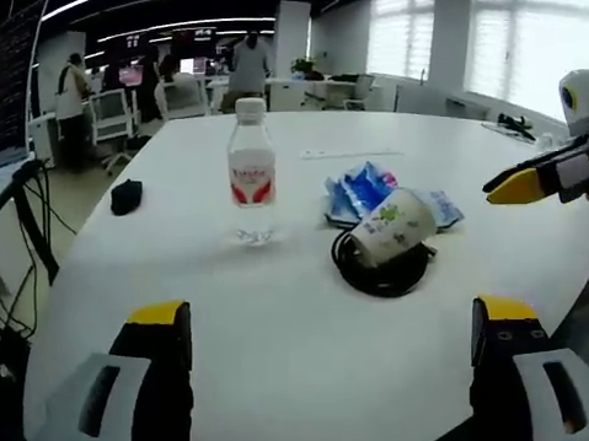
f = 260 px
the paper cup how wide -> 5.6 cm
